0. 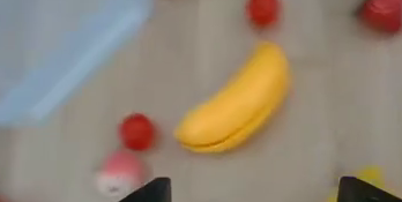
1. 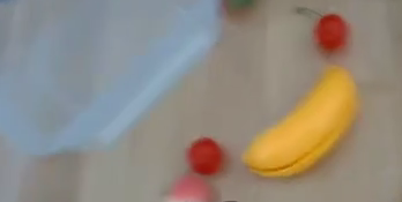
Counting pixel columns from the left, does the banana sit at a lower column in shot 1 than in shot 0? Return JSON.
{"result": "no"}

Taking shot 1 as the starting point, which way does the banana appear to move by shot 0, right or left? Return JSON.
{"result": "left"}

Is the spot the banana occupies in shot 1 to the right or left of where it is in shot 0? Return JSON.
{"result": "right"}

